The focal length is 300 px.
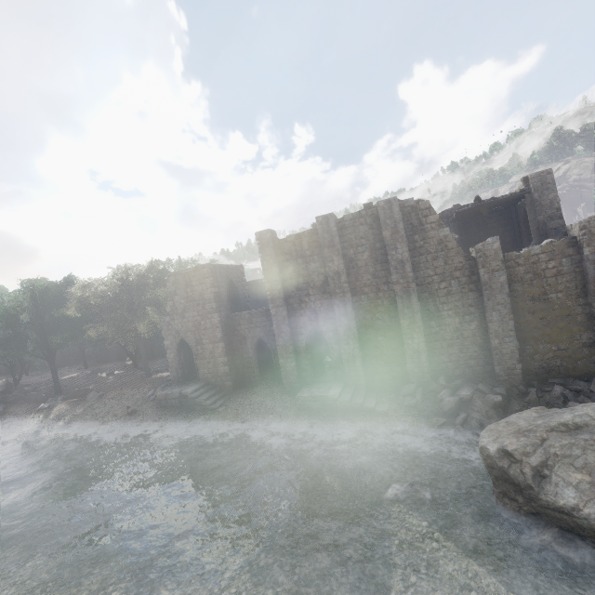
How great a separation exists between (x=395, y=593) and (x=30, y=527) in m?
16.4

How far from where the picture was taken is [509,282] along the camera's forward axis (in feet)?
58.5

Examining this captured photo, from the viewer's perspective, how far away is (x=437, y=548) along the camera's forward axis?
10164mm

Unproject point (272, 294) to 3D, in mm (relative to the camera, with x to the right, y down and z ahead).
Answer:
(-1889, -250, 22812)

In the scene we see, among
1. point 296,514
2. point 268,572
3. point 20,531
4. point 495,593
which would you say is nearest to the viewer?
point 495,593

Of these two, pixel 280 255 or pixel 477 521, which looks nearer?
pixel 477 521

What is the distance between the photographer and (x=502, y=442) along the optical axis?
10.8 metres

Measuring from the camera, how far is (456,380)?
60.6 feet

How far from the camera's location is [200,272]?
81.7 feet

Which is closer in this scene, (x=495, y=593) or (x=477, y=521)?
(x=495, y=593)

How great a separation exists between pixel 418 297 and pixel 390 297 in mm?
1758

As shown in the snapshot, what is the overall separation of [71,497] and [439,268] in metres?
24.7

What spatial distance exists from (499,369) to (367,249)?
35.9ft

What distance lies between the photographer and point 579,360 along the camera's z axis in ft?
55.5

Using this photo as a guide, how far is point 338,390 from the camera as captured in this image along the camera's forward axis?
2030 centimetres

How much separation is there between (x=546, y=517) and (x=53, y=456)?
27132 mm

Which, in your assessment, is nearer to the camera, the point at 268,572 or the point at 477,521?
the point at 268,572

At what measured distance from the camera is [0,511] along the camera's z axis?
50.8 ft

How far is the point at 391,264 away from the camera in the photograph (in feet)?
64.4

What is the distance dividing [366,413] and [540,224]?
17.7m

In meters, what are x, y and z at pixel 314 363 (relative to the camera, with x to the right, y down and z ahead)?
(1.32, 5.12, 22.91)

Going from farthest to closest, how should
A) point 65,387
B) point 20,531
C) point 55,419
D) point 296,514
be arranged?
point 65,387 → point 55,419 → point 20,531 → point 296,514

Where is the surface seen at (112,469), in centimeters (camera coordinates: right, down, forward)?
(-1116, 1032, 1791)
